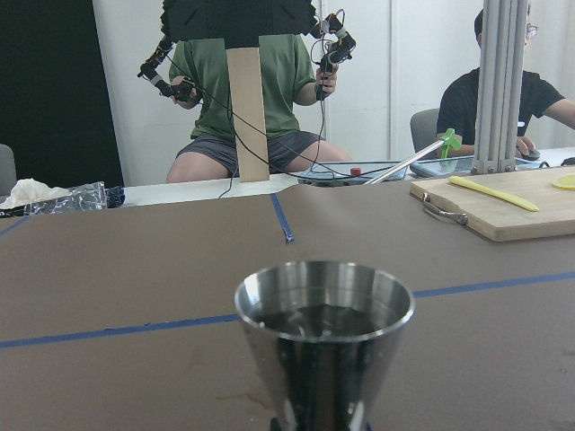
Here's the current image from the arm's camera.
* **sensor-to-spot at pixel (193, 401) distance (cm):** 25
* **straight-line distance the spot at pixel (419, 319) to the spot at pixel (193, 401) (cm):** 17
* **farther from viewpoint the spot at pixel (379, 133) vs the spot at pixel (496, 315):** spot at pixel (379, 133)
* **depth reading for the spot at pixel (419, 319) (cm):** 31
